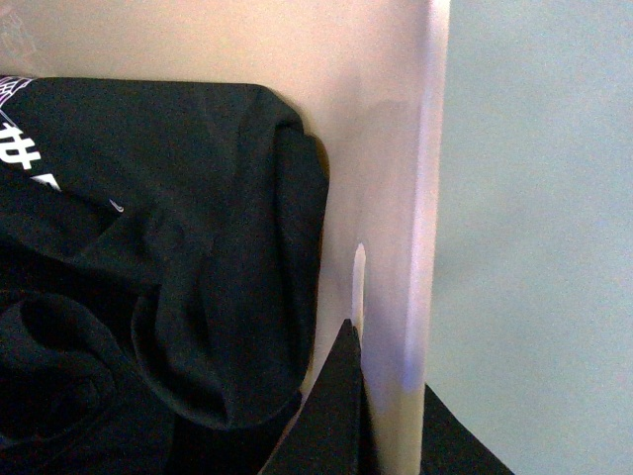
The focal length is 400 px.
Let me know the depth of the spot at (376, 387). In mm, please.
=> 74
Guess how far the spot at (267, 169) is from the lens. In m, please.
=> 0.176
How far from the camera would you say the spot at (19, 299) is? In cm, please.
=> 21.3
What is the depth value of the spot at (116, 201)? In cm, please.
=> 22.4
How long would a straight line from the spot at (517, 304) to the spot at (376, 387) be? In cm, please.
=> 29.7
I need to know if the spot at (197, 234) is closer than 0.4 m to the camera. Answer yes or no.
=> yes
